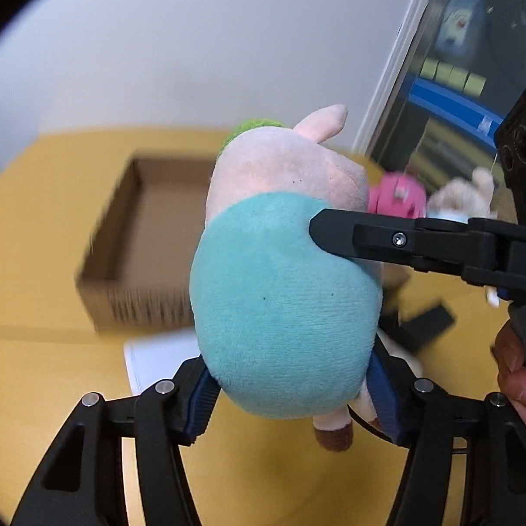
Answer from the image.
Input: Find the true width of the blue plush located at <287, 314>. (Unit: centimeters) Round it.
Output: 8
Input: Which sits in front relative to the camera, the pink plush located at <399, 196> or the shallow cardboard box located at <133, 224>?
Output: shallow cardboard box
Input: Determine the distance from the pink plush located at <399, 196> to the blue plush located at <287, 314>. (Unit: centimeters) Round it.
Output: 55
